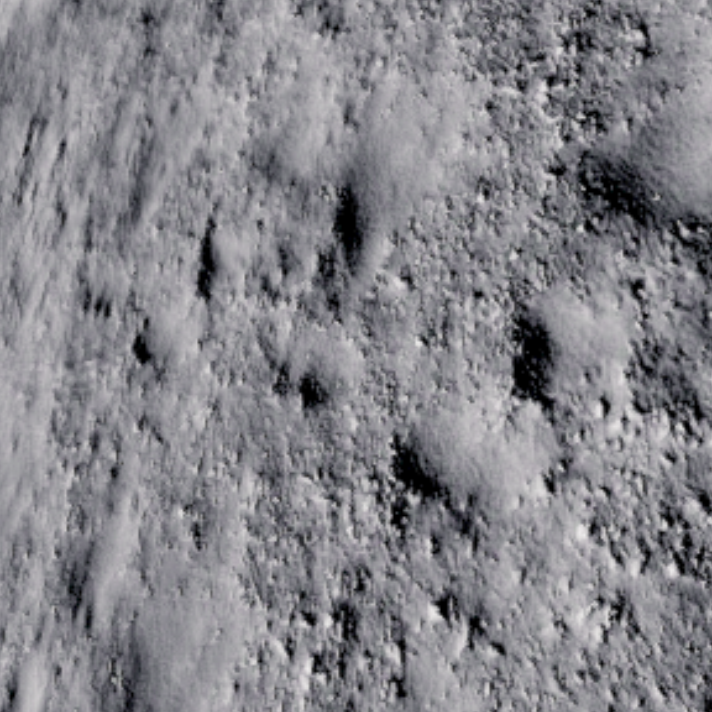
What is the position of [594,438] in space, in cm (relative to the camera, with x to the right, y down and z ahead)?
(129, 45, 411)

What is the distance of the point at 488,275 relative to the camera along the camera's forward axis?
5.12 metres

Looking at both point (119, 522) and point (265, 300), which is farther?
point (119, 522)

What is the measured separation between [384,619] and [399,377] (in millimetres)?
1553

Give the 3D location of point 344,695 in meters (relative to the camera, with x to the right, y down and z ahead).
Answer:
(-0.02, 2.00, 4.84)

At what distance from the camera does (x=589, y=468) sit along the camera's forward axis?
4.08 m

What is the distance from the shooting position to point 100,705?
21.9 ft

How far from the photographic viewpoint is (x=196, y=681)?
5.91 m

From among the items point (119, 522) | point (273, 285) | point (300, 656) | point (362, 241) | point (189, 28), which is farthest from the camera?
point (189, 28)

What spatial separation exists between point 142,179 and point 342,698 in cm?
682

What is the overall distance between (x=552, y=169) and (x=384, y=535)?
2581mm

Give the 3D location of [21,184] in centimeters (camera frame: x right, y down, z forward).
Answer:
(-479, -258, 1303)

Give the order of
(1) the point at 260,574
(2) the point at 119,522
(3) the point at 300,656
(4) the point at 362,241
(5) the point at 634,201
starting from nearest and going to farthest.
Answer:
(5) the point at 634,201
(3) the point at 300,656
(1) the point at 260,574
(4) the point at 362,241
(2) the point at 119,522

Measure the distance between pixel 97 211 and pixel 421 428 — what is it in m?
6.73

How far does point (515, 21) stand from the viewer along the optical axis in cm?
581

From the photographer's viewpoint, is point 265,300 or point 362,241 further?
point 265,300

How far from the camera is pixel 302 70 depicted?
7.95 metres

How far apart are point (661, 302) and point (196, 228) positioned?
214 inches

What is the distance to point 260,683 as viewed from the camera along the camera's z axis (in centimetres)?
542

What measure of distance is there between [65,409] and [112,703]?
11.3ft

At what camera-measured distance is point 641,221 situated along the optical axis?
14.3 ft

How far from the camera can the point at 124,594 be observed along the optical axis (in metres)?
6.97

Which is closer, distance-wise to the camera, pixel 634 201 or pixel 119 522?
pixel 634 201
